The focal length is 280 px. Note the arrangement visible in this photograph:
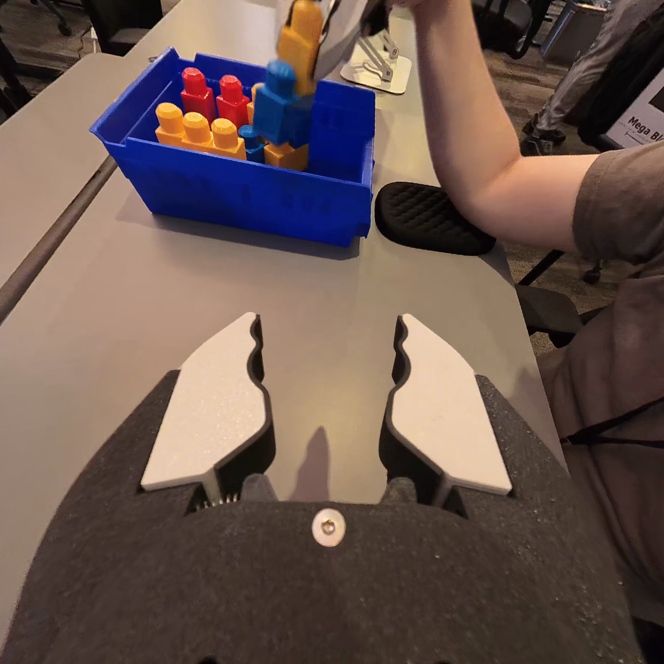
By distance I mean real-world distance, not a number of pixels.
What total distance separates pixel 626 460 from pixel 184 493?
405mm

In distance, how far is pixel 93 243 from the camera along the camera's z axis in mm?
330

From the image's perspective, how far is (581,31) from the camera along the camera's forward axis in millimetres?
2717

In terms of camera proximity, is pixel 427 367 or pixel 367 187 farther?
pixel 367 187

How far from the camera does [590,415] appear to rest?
1.019 feet

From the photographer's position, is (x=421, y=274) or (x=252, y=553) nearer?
(x=252, y=553)

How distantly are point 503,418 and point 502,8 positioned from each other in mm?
2373

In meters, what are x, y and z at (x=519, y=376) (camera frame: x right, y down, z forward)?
(0.220, 0.052, 0.327)

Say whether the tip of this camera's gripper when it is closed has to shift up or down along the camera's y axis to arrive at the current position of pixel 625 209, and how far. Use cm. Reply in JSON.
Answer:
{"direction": "up", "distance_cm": 11.5}

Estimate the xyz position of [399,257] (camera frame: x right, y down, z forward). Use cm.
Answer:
(9.4, -10.4, 39.1)

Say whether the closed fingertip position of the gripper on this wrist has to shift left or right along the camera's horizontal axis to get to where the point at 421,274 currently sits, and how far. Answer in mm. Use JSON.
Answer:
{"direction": "right", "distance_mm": 123}

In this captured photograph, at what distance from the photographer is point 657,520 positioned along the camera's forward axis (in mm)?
252

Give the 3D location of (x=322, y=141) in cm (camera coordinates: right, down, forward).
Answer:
(-1.5, -30.2, 44.3)

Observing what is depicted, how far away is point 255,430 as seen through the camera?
71mm

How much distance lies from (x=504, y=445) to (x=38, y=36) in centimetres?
331.3

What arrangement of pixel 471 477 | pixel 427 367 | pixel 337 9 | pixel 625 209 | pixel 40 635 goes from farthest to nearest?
1. pixel 625 209
2. pixel 337 9
3. pixel 427 367
4. pixel 471 477
5. pixel 40 635

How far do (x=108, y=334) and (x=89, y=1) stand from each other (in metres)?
1.127

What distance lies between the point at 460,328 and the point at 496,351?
51 mm

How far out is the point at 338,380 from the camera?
0.968 ft

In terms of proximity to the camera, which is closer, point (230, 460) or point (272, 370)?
point (230, 460)

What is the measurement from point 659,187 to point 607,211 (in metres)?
0.036

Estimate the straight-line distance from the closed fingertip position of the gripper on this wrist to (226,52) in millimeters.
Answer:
872

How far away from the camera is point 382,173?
48.1cm

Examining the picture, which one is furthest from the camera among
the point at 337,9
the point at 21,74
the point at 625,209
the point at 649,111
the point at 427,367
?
the point at 21,74

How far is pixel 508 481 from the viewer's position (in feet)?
0.200

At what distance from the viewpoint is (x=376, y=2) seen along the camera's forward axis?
0.787 ft

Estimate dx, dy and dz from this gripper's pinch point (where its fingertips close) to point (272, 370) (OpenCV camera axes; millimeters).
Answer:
(-61, 48, 145)
